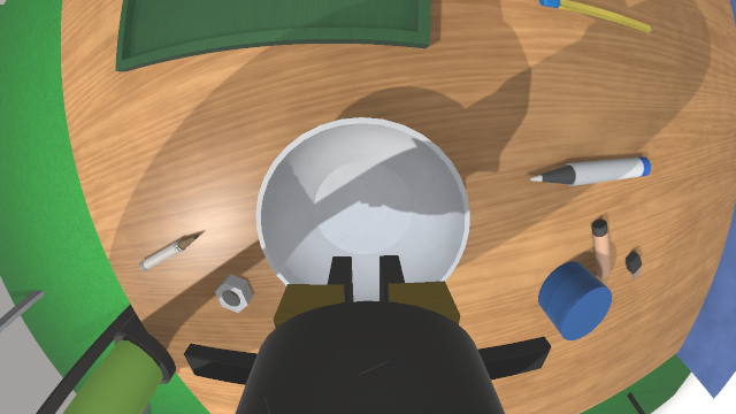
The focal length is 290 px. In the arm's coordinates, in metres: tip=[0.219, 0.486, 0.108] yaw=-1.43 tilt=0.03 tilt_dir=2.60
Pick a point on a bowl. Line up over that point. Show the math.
Bowl: pixel (362, 206)
Where the gripper would land: (367, 216)
Error right in the picture ≈ -0.003 m
Error up in the picture ≈ 0.007 m
Picture right, in the arm's axes = (cos(yaw), sin(yaw)) = (cos(-1.43), sin(-1.43)) = (0.140, -0.990)
Picture up, in the arm's axes = (-sin(yaw), cos(yaw)) = (0.990, 0.140)
Move = error right · picture right + error up · picture up = -0.003 · (0.140, -0.990) + 0.007 · (0.990, 0.140) = (0.007, 0.004) m
Target = tip + move = (0.219, 0.486) + (0.007, 0.004) = (0.226, 0.490) m
Length of the move = √(0.007² + 0.004²) = 0.008 m
Lined up already (within 0.02 m)? 0.008 < 0.02, so yes
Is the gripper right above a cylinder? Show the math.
Cylinder: pixel (574, 300)
Where the gripper would land: (367, 216)
Error right in the picture ≈ 0.158 m
Error up in the picture ≈ -0.059 m
Picture right, in the arm's axes = (cos(yaw), sin(yaw)) = (cos(-1.43), sin(-1.43)) = (0.140, -0.990)
Picture up, in the arm's axes = (-sin(yaw), cos(yaw)) = (0.990, 0.140)
Move = error right · picture right + error up · picture up = 0.158 · (0.140, -0.990) + (-0.059) · (0.990, 0.140) = (-0.036, -0.165) m
Target = tip + move = (0.219, 0.486) + (-0.036, -0.165) = (0.183, 0.321) m
Length of the move = √((-0.036)² + (-0.165)²) = 0.169 m
Lined up (within 0.02 m)? 0.169 ≥ 0.02, so no
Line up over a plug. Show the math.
Plug: pixel (634, 265)
Where the gripper would land: (367, 216)
Error right in the picture ≈ 0.269 m
Error up in the picture ≈ -0.056 m
Picture right, in the arm's axes = (cos(yaw), sin(yaw)) = (cos(-1.43), sin(-1.43)) = (0.140, -0.990)
Picture up, in the arm's axes = (-sin(yaw), cos(yaw)) = (0.990, 0.140)
Move = error right · picture right + error up · picture up = 0.269 · (0.140, -0.990) + (-0.056) · (0.990, 0.140) = (-0.018, -0.274) m
Target = tip + move = (0.219, 0.486) + (-0.018, -0.274) = (0.201, 0.212) m
Length of the move = √((-0.018)² + (-0.274)²) = 0.275 m
Lined up already (within 0.02 m)? 0.275 ≥ 0.02, so no
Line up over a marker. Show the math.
Marker: pixel (596, 171)
Where the gripper would land: (367, 216)
Error right in the picture ≈ 0.170 m
Error up in the picture ≈ 0.037 m
Picture right, in the arm's axes = (cos(yaw), sin(yaw)) = (cos(-1.43), sin(-1.43)) = (0.140, -0.990)
Picture up, in the arm's axes = (-sin(yaw), cos(yaw)) = (0.990, 0.140)
Move = error right · picture right + error up · picture up = 0.170 · (0.140, -0.990) + 0.037 · (0.990, 0.140) = (0.060, -0.163) m
Target = tip + move = (0.219, 0.486) + (0.060, -0.163) = (0.279, 0.323) m
Length of the move = √(0.060² + (-0.163)²) = 0.174 m
Lined up already (within 0.02 m)? 0.174 ≥ 0.02, so no
